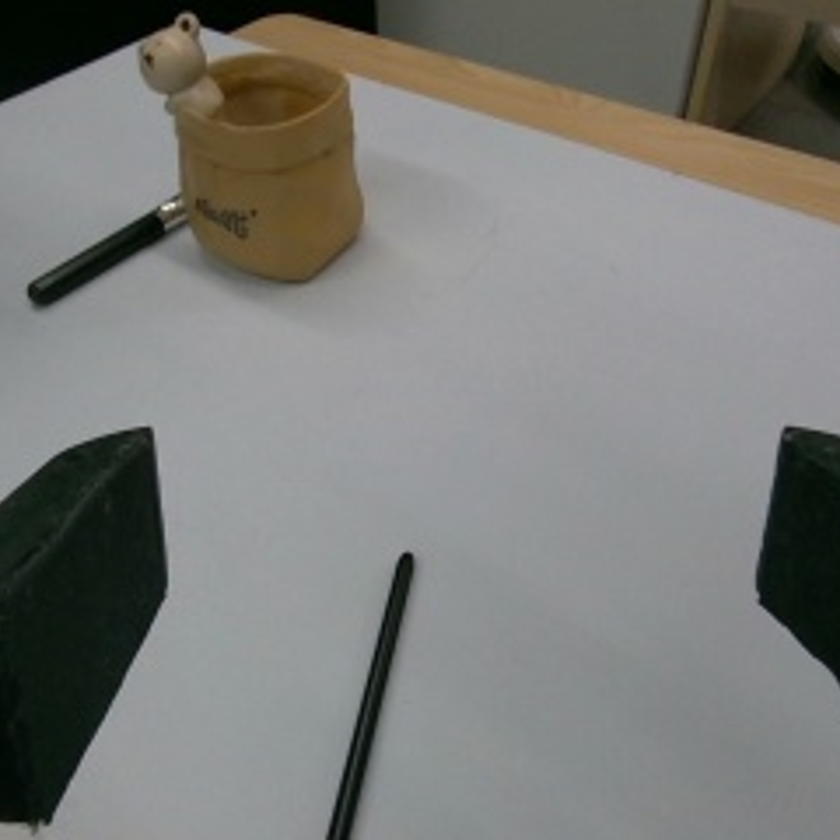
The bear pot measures 7.7 cm across.
